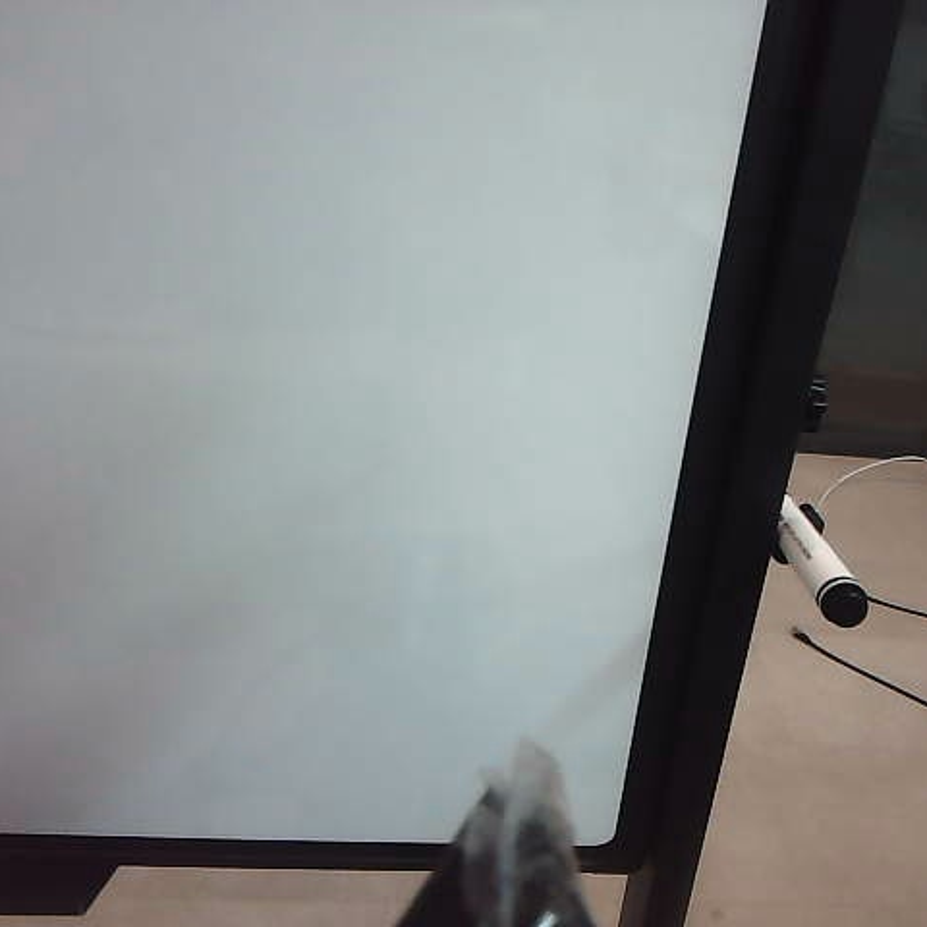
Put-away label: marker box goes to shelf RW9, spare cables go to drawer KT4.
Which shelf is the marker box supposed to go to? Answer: Shelf RW9
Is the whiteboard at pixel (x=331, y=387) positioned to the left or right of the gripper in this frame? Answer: The answer is left.
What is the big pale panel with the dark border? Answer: It looks like a whiteboard or a blank display screen in a black frame.
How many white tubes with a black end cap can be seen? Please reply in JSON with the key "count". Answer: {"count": 1}
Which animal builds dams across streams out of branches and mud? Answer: The beaver
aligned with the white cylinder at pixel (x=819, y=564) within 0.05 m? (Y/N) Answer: N
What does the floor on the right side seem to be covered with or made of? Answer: It looks like a smooth, tan-coloured hard surface, though the exact material isn't clear.
